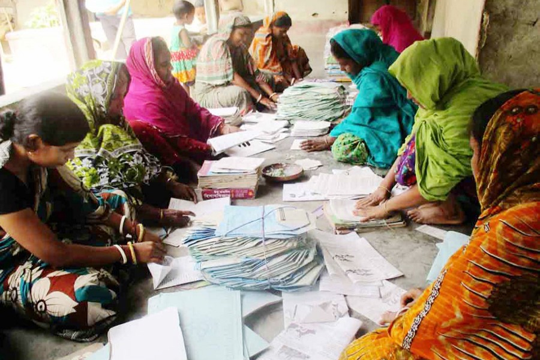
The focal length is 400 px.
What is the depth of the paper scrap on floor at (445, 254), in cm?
167.9
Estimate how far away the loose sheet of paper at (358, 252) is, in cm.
171.1
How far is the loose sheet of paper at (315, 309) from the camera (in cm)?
146.2
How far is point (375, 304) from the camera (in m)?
1.480
